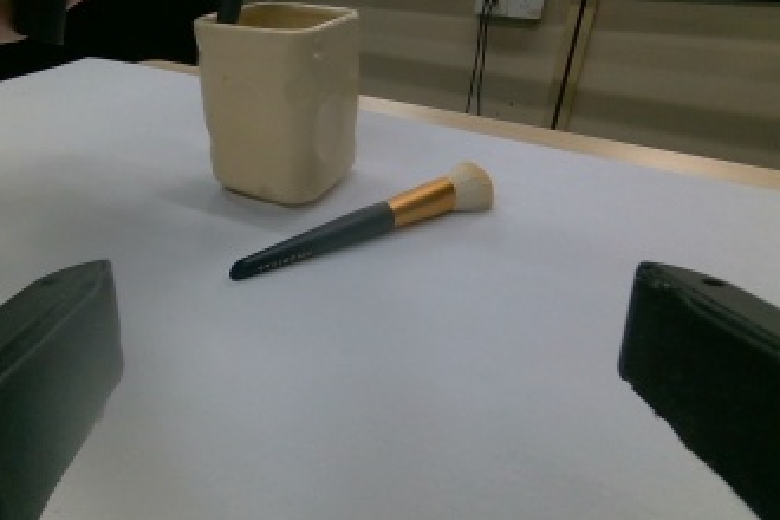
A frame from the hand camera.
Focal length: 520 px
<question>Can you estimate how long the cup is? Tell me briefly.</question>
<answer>0.136 metres end to end.</answer>
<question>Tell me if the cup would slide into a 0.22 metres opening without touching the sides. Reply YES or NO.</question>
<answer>YES.</answer>
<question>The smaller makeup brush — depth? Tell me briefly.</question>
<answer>Around 0.293 metres.</answer>
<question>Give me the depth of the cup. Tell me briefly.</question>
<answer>Close to 0.287 metres.</answer>
